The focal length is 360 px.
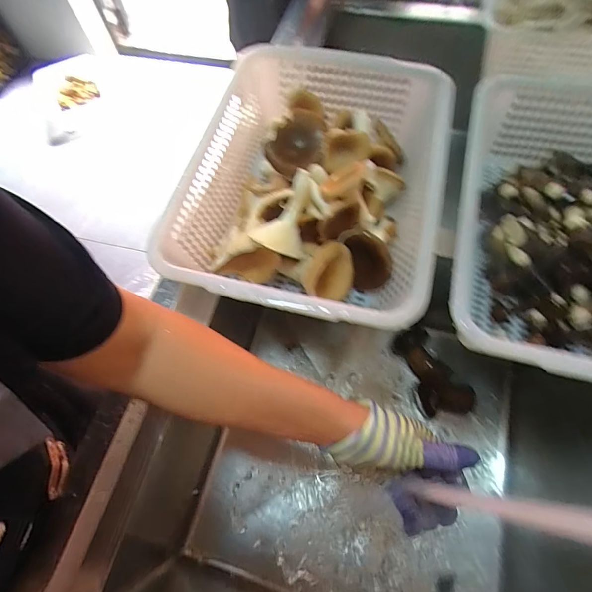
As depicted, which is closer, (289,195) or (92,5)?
(289,195)

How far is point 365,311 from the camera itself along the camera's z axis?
35.2cm

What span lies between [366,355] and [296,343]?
0.14m

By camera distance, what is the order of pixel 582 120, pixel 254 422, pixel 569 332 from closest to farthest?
pixel 254 422 < pixel 569 332 < pixel 582 120

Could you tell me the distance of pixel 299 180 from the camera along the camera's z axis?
0.45m

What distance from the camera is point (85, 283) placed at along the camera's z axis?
0.851 feet

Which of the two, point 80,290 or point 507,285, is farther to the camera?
point 507,285

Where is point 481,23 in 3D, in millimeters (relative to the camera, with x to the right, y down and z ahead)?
(323, -474, 620)

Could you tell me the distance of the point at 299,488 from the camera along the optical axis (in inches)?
24.36

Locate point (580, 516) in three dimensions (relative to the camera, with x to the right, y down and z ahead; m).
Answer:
(0.152, 0.118, 0.190)

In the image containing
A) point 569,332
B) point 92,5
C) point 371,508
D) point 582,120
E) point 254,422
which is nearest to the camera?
point 254,422

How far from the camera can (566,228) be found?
442 millimetres

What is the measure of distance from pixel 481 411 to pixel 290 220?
0.50 metres

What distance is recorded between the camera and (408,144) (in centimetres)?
55.1

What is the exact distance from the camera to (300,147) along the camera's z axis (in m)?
0.48

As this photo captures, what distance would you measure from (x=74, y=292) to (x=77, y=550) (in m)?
0.30

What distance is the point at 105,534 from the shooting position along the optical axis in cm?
38.4

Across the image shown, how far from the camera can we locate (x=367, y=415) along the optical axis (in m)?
0.33

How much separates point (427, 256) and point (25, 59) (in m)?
2.12

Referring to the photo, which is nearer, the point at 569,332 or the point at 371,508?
the point at 569,332

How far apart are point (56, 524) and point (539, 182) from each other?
71.6cm

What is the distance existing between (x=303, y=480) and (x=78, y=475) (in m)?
0.37

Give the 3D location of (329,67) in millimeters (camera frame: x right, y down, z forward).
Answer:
(48, -334, 522)
